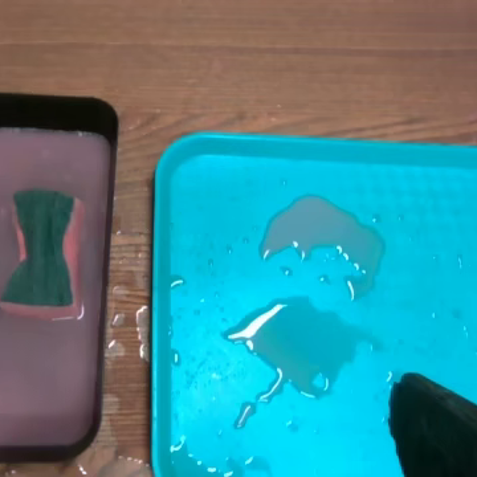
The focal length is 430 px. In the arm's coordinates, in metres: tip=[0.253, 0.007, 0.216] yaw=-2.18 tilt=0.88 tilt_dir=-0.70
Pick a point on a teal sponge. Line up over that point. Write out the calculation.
Teal sponge: pixel (44, 252)
Where the gripper would land: (146, 419)
Error right in the image ≈ -0.078 m
Error up in the image ≈ 0.108 m
Image right, in the arm's axes = (cos(yaw), sin(yaw)) = (cos(-2.18), sin(-2.18)) = (-0.572, -0.820)
Image up, in the arm's axes = (-sin(yaw), cos(yaw)) = (0.820, -0.572)
Move = error right × image right + error up × image up = -0.078 × (-0.572, -0.820) + 0.108 × (0.820, -0.572) = (0.133, 0.002) m
Target = tip + move = (0.253, 0.007) + (0.133, 0.002) = (0.386, 0.009) m
Distance to move = √(0.133² + 0.002²) = 0.133 m
Already lined up (within 0.02 m)? 0.133 ≥ 0.02, so no
